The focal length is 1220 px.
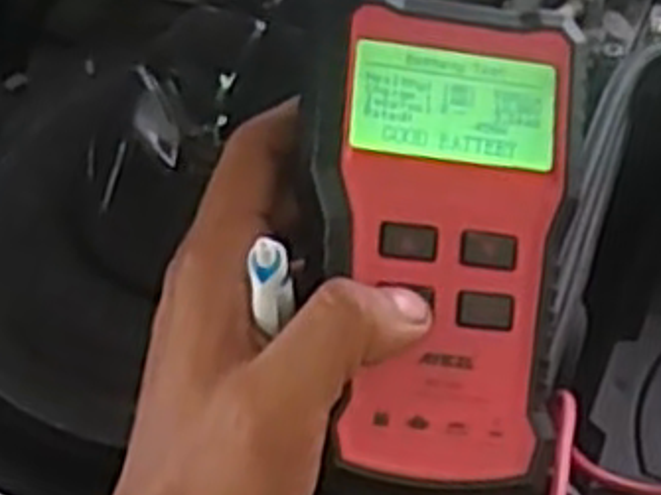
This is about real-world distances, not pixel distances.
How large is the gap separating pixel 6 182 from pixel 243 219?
0.309 metres

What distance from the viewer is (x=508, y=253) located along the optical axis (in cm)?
36.5

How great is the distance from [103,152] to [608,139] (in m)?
0.242

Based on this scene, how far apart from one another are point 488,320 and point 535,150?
55mm

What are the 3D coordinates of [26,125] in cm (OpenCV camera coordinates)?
(-16.9, -6.8, 66.5)

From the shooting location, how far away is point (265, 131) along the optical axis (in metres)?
0.377

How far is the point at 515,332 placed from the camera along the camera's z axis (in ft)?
1.192

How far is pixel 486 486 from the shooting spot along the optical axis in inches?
14.27

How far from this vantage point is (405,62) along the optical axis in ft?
1.206

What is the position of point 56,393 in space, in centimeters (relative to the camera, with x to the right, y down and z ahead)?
(-12.4, 6.6, 54.9)

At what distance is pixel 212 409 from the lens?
0.333 m

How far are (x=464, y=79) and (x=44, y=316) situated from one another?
290 mm

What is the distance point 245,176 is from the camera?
371 millimetres

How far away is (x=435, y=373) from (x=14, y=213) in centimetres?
33.3

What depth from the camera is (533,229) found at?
1.204 feet

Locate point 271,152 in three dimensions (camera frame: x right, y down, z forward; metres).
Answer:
(-0.019, -0.029, 0.377)

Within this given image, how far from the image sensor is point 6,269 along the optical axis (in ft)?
1.963
